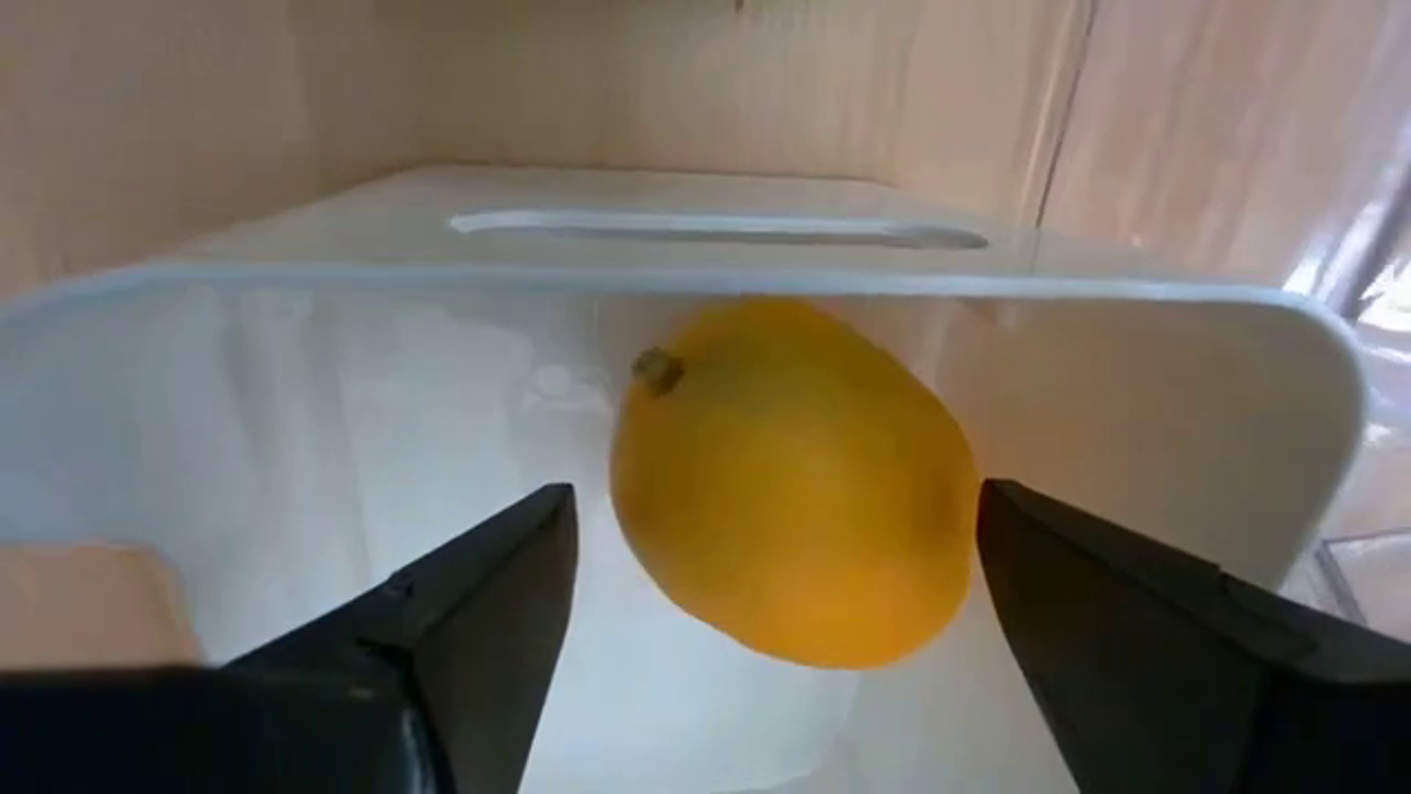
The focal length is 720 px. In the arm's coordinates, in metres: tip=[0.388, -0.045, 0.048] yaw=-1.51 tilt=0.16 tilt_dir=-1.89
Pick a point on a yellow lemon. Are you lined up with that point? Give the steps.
Yellow lemon: pixel (796, 512)
Where the gripper would land: (773, 521)
Error right in the picture ≈ 0.001 m
Error up in the picture ≈ 0.005 m
Picture right, in the arm's axes = (cos(yaw), sin(yaw)) = (cos(-1.51), sin(-1.51)) = (0.061, -0.998)
Picture up, in the arm's axes = (-sin(yaw), cos(yaw)) = (0.998, 0.061)
Move = error right × picture right + error up × picture up = 0.001 × (0.061, -0.998) + 0.005 × (0.998, 0.061) = (0.005, -0.001) m
New position = tip + move = (0.388, -0.045) + (0.005, -0.001) = (0.393, -0.046) m
Distance to move = √(0.005² + (-0.001)²) = 0.005 m
Lined up (within 0.02 m)? 0.005 < 0.02, so yes
